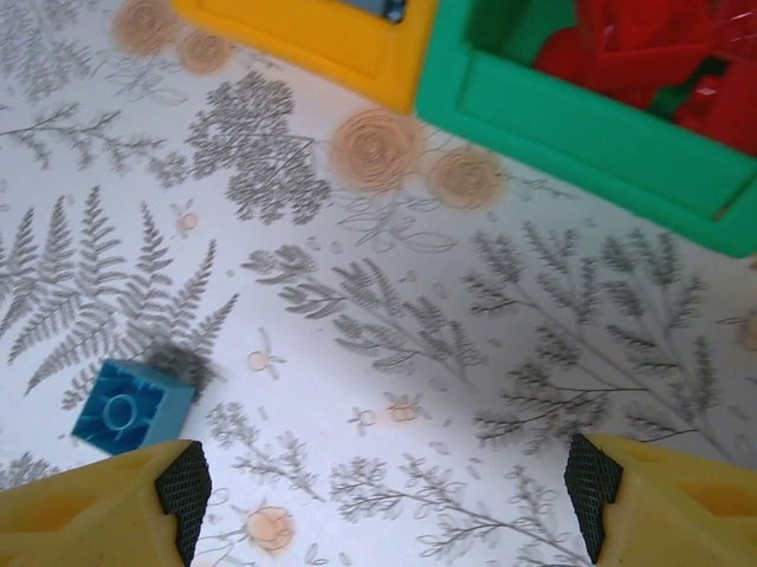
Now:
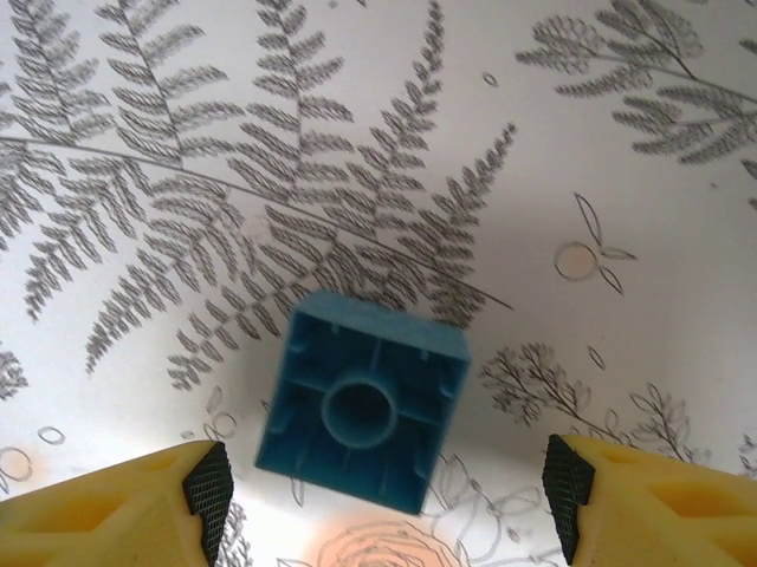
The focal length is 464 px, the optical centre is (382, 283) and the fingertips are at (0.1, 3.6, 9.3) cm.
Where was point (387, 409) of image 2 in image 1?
[130, 412]
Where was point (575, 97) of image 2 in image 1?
[264, 284]
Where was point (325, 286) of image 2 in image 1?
[145, 361]
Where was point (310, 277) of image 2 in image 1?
[139, 355]
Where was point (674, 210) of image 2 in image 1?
[303, 340]
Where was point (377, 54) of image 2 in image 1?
[187, 259]
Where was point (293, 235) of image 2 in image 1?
[136, 335]
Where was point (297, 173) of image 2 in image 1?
[143, 306]
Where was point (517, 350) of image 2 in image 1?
[226, 404]
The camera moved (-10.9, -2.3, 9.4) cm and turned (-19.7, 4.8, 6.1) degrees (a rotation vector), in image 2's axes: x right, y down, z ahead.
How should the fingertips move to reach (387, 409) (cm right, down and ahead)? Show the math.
In image 1: (130, 412)
Lens distortion: small
Corrected for the turn = (130, 412) rotated by (19.7, -4.8, -6.1) degrees = (97, 280)
Shift in x = 97 - 387 = -290 px
Pixels from centre = 97 - 382 = -285 px
Depth = (focal length * move right - pixels from centre * move ahead) / shift = (464 * (-10.9) - (-285) * 9.4) / (-290) = (-5057.6 - (-2679)) / (-290) = -2378.6 / (-290) = 8.2 cm
Right of the camera = (x - centre x) * depth / focal length = (387 - 382) * 8.2 / 464 = 0.1 cm
Down from the camera = (y - centre y) * depth / focal length = (409 - 283) * 8.2 / 464 = 2.2 cm
From the fingertips = (right, down, depth) - fingertips = (0.1, 2.2, 8.2) - (0.1, 3.6, 9.3) = (0.0, -1.4, -1.1) cm
Would the fingertips close on that exact spot? maybe
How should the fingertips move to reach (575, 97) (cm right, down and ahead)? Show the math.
In image 1: (264, 284)
Lens distortion: small
Corrected for the turn = (264, 284) rotated by (19.7, -4.8, -6.1) degrees = (205, 132)
Shift in x = 205 - 575 = -370 px
Pixels from centre = 205 - 382 = -177 px
Depth = (focal length * move right - pixels from centre * move ahead) / shift = (464 * (-10.9) - (-177) * 9.4) / (-370) = (-5057.6 - (-1663.8)) / (-370) = -3393.8 / (-370) = 9.2 cm
Right of the camera = (x - centre x) * depth / focal length = (575 - 382) * 9.2 / 464 = 3.8 cm
Down from the camera = (y - centre y) * depth / focal length = (97 - 283) * 9.2 / 464 = -3.7 cm
From the fingertips = (right, down, depth) - fingertips = (3.8, -3.7, 9.2) - (0.1, 3.6, 9.3) = (3.7, -7.3, -0.1) cm
Would the fingertips close on that exact spot? no
